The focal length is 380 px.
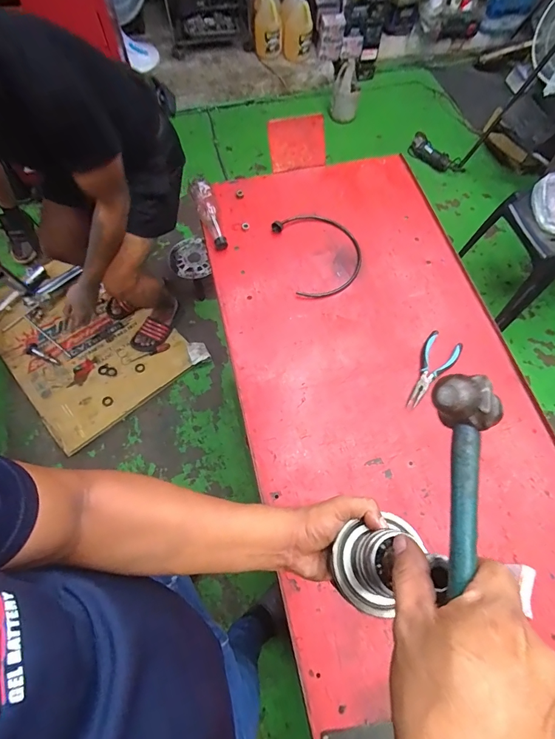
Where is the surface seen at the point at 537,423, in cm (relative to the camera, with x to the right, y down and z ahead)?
(51.9, 10.9, 76.8)

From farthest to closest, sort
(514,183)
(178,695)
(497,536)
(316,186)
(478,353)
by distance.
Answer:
1. (514,183)
2. (316,186)
3. (478,353)
4. (497,536)
5. (178,695)

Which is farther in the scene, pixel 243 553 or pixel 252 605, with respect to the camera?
pixel 252 605

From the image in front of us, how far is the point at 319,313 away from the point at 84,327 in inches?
43.31

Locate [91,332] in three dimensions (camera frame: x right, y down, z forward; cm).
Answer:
(-75.5, -14.9, 155.8)

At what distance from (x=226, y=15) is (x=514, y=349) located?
86.00 inches

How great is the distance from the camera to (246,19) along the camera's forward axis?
191.1 centimetres

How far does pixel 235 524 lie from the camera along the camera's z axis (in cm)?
41.1

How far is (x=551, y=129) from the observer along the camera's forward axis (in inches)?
61.81

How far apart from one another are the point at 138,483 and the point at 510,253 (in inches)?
75.64

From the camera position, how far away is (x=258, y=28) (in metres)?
1.870

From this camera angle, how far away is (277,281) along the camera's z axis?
0.901 meters

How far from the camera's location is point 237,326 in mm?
850

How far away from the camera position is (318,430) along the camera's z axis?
76.4 centimetres

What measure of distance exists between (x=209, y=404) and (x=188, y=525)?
1103 millimetres

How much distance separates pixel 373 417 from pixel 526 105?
1.656 metres

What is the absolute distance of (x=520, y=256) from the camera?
1733mm

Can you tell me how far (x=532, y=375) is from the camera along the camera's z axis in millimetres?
1548

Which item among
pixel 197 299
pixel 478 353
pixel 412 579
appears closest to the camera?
pixel 412 579

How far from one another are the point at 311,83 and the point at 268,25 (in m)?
0.351

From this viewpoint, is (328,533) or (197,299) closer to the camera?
(328,533)

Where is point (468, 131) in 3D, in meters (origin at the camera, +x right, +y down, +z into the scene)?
(1.068, -1.333, 2.148)

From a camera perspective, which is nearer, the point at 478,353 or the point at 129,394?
the point at 478,353
